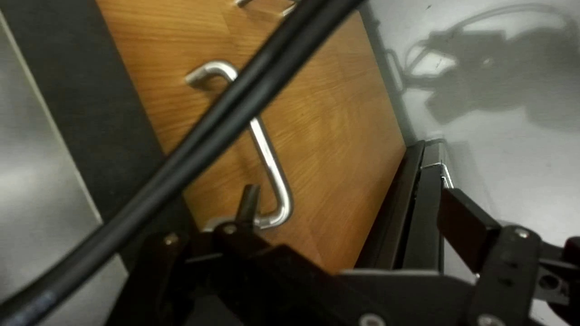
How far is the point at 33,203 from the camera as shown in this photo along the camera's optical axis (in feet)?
0.407

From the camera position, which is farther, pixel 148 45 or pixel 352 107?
pixel 352 107

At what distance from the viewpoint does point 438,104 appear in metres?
0.889

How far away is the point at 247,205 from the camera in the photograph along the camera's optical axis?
0.444 feet

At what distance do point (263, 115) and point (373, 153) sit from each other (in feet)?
1.033

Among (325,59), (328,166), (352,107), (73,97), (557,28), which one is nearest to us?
(73,97)

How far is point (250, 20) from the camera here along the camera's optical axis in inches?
11.94

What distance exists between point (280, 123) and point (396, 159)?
0.452 metres

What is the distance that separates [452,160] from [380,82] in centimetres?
33.4

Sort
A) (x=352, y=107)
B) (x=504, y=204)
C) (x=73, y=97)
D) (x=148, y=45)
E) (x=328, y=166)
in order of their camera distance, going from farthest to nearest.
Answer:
(x=504, y=204)
(x=352, y=107)
(x=328, y=166)
(x=148, y=45)
(x=73, y=97)

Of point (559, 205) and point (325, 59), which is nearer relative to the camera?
point (325, 59)

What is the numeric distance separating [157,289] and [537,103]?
0.961 m

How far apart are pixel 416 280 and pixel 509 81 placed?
2.950ft

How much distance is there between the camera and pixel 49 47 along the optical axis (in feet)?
0.375

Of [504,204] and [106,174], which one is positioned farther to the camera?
[504,204]

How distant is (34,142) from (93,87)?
28 millimetres

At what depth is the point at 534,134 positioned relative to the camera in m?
0.814

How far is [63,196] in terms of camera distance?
0.389ft

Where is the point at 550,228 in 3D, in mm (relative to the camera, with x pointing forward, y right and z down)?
(852, 667, 168)

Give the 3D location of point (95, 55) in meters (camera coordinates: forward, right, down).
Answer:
(0.129, -0.075, -0.042)

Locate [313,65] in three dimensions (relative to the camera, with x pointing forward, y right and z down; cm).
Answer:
(40.6, 2.8, -11.9)

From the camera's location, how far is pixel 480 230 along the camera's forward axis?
127 millimetres

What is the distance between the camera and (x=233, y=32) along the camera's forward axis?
27.5 centimetres
